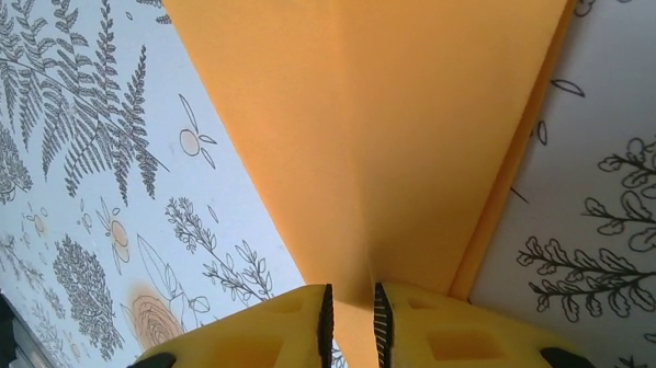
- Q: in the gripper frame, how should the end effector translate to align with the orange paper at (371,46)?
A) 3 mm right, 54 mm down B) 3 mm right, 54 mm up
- B
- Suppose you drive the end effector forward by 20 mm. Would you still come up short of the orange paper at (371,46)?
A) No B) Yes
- A
